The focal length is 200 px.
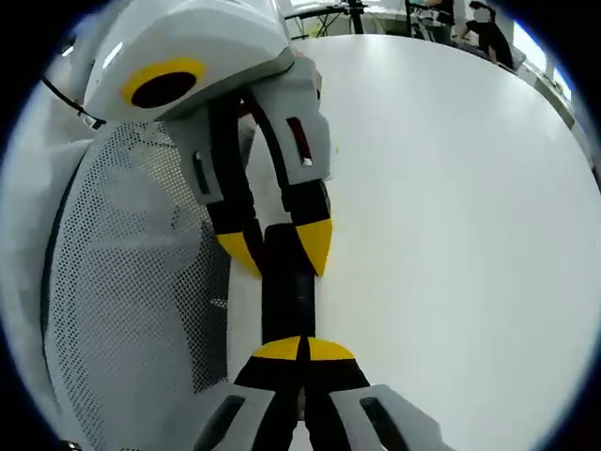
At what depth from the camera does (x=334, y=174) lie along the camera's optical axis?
6.84 inches

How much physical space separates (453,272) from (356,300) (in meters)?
0.082

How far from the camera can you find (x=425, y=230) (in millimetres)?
137

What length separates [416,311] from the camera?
0.397ft

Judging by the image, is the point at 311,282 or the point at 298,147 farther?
the point at 311,282

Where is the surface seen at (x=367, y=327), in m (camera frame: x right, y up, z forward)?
(0.047, -0.062, 0.127)

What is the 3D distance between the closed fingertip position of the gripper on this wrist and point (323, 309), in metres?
0.014

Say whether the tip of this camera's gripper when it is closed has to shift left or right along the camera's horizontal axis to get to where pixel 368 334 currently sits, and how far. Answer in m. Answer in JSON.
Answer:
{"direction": "right", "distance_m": 0.037}

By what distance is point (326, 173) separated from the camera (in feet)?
0.321

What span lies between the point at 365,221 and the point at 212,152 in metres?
0.121

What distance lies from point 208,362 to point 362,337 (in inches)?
5.63

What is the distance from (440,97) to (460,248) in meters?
0.237

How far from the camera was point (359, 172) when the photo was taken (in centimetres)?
16.8

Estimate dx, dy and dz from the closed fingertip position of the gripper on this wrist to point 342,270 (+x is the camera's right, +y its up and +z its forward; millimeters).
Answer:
(19, 33, 18)

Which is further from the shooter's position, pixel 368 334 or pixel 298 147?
pixel 368 334

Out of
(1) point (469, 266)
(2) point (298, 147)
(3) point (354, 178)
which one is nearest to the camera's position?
(2) point (298, 147)

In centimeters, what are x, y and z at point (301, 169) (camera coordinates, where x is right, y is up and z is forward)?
(0.0, 3.6, 9.7)

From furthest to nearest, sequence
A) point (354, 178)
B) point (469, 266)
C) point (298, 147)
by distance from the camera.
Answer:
point (354, 178) → point (469, 266) → point (298, 147)

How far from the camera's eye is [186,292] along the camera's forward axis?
0.533ft

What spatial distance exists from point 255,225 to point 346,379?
0.375 ft

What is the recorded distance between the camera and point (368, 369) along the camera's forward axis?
0.381 ft

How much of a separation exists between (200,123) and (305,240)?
0.095m

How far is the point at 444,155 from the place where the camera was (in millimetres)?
151

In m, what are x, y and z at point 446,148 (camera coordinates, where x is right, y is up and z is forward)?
(0.155, 0.098, 0.153)

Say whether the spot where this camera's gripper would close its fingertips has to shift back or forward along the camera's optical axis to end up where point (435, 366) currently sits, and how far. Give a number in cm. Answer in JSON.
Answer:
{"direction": "back", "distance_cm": 2.6}

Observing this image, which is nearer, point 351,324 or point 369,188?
point 351,324

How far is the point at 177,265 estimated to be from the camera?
0.530 feet
